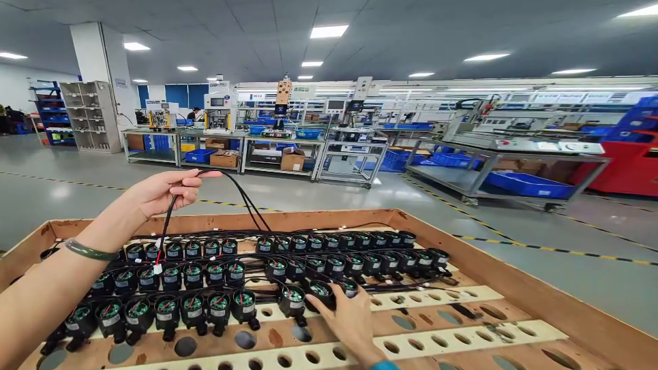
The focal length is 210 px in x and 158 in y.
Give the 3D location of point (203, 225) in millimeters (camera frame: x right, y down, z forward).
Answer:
(-401, 201, 665)

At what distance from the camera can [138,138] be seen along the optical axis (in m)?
3.899

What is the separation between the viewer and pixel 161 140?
3922mm

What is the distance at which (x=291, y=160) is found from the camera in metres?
3.336

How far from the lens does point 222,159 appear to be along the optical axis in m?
2.985

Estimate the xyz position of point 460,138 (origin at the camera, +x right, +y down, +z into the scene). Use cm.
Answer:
(159.3, -85.9, 398.1)

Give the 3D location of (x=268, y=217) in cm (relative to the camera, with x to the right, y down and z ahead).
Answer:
(-19.9, 16.0, 78.8)

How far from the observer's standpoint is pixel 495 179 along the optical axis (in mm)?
4292

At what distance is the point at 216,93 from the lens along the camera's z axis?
2775 millimetres

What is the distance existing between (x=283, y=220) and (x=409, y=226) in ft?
1.600

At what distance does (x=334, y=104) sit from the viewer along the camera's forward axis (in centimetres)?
343.0

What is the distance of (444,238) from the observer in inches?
38.72

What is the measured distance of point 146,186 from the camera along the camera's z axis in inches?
8.48

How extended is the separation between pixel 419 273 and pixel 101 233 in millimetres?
862

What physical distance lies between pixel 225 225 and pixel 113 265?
36.9cm

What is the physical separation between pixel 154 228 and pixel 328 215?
64.3 cm
